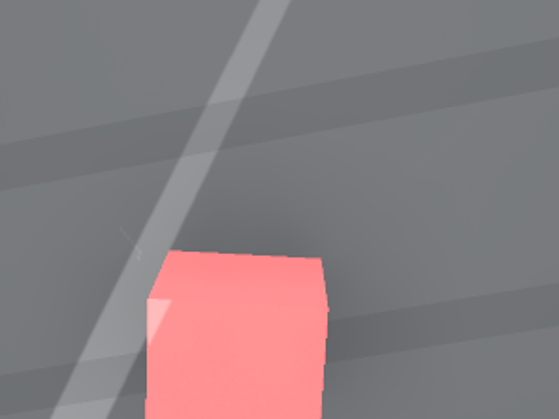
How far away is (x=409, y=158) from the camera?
23.1cm

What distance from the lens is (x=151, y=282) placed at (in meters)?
0.239

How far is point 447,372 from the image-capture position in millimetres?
244

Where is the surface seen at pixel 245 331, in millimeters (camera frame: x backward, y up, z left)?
(-201, -26, 7)

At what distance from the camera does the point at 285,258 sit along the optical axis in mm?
236

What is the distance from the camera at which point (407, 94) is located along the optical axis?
228 mm

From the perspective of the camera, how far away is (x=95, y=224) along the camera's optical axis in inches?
9.27

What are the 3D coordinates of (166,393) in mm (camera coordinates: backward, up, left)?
(-204, -40, 25)

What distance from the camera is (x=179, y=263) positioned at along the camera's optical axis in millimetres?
226

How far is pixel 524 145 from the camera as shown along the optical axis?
0.231m

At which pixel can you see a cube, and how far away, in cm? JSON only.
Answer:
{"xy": [236, 361], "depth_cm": 20.3}
